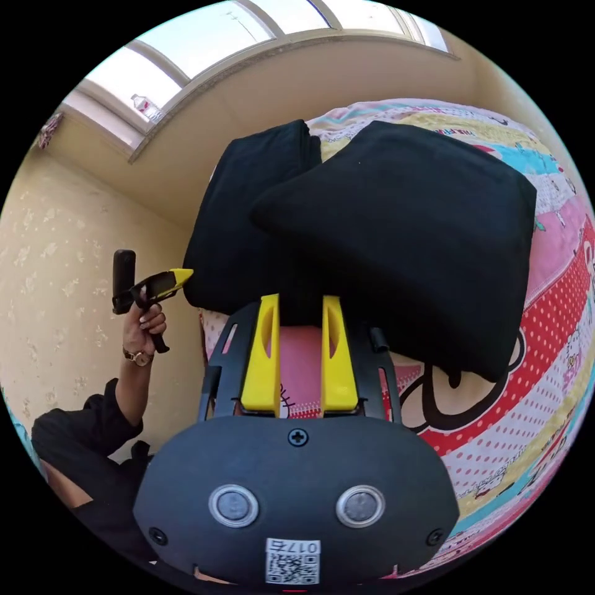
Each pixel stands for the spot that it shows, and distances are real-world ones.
- I'm wondering how far the point at 419,426 is from the point at 362,436.
- ~5.7 inches
- The point at 167,341 — depth?
- ~31.5 inches
- What's the depth of the point at 224,315 in this frame?
- ~8.9 inches
- Depth of the point at 429,273 from the viewer?
- ~3.2 inches
